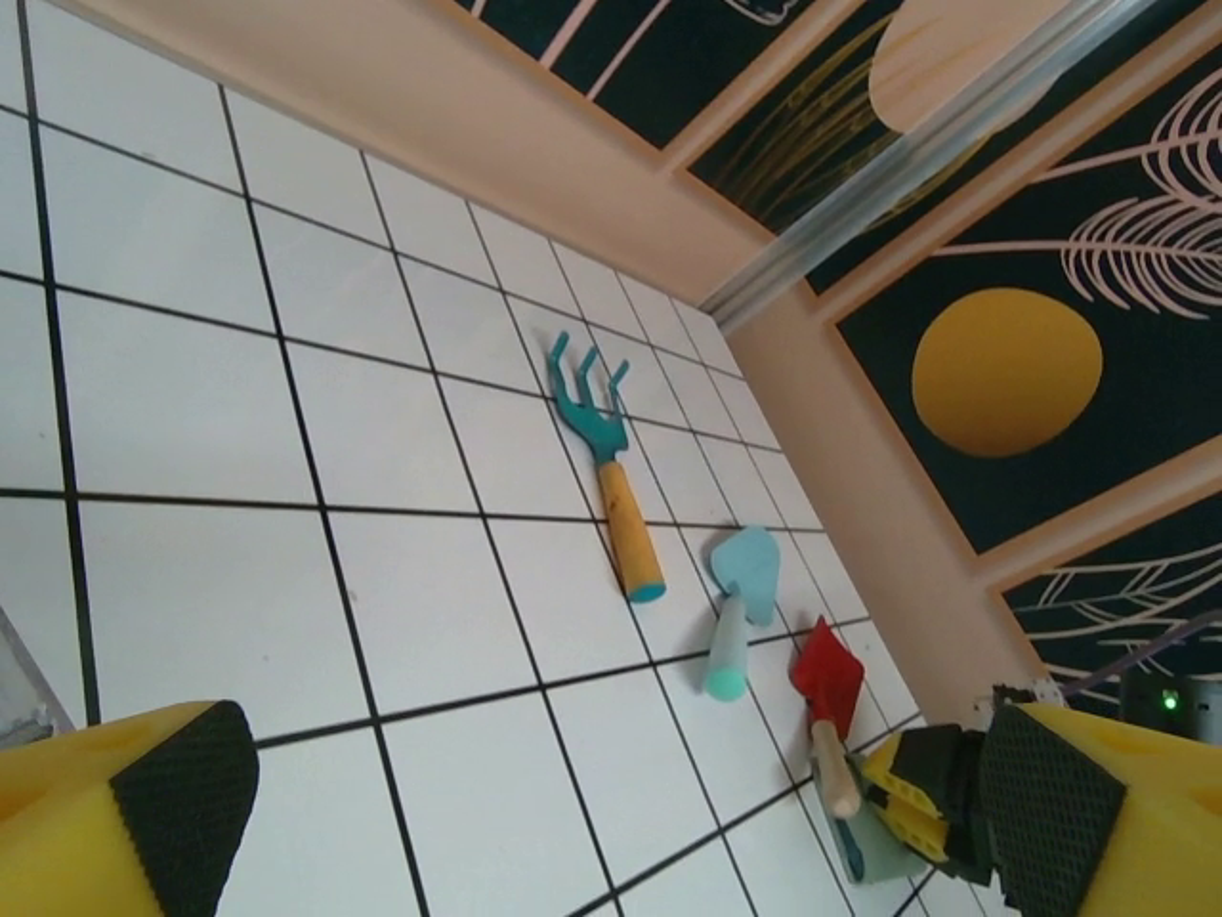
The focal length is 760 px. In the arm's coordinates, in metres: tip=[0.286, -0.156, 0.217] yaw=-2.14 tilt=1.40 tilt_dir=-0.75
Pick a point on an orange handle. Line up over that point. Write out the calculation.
Orange handle: at (629, 528)
Going straight down, the gripper lands: below the image
Gap right in the image ≈ 0.195 m
Gap up in the image ≈ 0.300 m
Image right, in the arm's axes = (cos(yaw), sin(yaw)) = (cos(-2.14), sin(-2.14)) = (-0.539, -0.842)
Image up, in the arm's axes = (-sin(yaw), cos(yaw)) = (0.842, -0.539)
Move = gap right × image right + gap up × image up = 0.195 × (-0.539, -0.842) + 0.300 × (0.842, -0.539) = (0.147, -0.326) m
Target = tip + move = (0.286, -0.156) + (0.147, -0.326) = (0.433, -0.482) m
Distance to move = √(0.147² + (-0.326)²) = 0.358 m
Lined up to begin with (within 0.02 m)? 0.358 ≥ 0.02, so no
